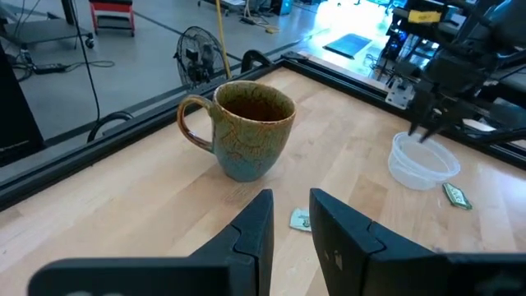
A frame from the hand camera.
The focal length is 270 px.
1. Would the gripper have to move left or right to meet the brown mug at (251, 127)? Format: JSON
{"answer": "left"}
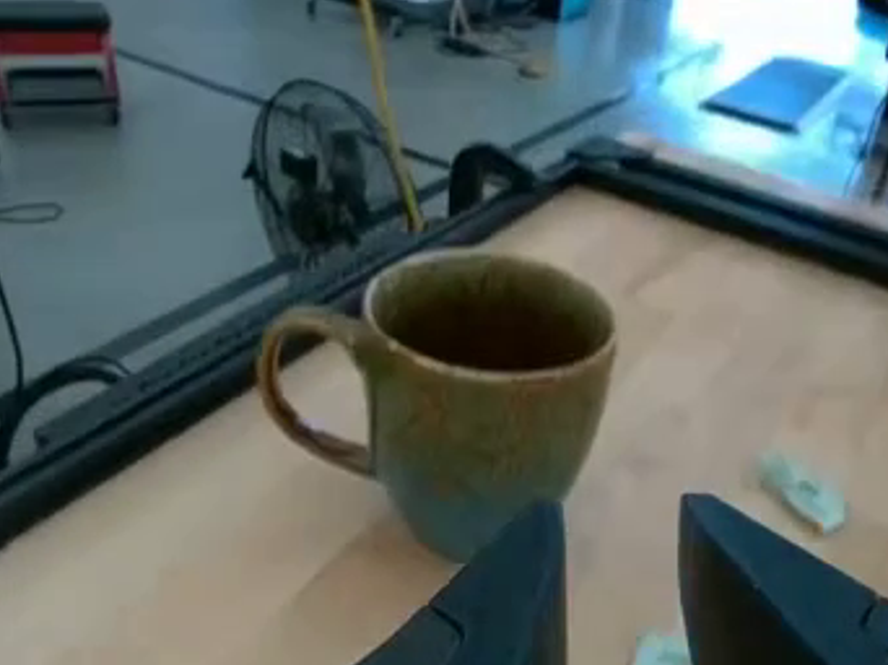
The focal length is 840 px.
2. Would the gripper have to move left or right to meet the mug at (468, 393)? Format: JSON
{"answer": "left"}
